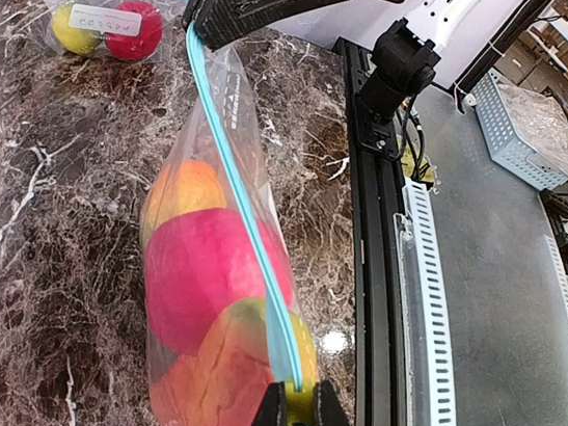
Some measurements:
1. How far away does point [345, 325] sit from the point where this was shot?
It's 32.2 cm away.
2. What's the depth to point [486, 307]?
About 40.2 cm.
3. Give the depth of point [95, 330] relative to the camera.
Roughly 23.8 cm from the viewpoint.
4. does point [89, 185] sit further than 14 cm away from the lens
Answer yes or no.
Yes
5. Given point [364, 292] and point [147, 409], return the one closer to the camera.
Point [147, 409], it seems.
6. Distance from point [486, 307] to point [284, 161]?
~32.0 cm
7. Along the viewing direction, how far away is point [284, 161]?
That's 40.4 cm.
